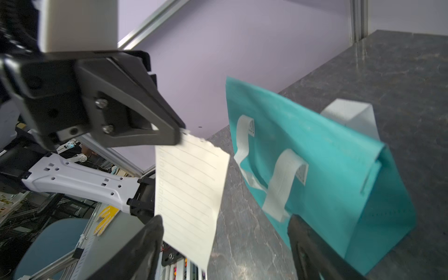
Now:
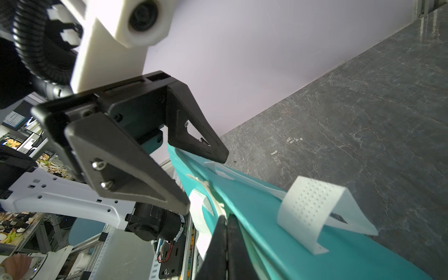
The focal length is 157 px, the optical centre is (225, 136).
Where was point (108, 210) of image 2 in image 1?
[112, 193]
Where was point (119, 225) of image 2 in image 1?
[122, 208]
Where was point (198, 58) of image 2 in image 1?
[197, 62]
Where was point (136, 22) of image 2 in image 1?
moved
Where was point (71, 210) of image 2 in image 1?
[79, 192]
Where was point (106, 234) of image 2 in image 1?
[81, 250]
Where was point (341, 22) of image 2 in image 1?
[305, 42]
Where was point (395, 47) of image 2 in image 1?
[342, 60]
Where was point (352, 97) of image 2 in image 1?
[319, 93]
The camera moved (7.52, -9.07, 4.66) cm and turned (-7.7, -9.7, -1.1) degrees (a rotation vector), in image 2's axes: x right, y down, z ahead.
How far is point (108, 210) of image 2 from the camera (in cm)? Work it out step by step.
Same point in image 1: (112, 193)
Lens distortion: small, but non-square pixels can throw off triangulation
Estimated depth ~ 34.9 cm
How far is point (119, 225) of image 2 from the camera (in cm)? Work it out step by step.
Same point in image 1: (122, 208)
Lens distortion: small, but non-square pixels can throw off triangulation
Estimated depth ~ 34.6 cm
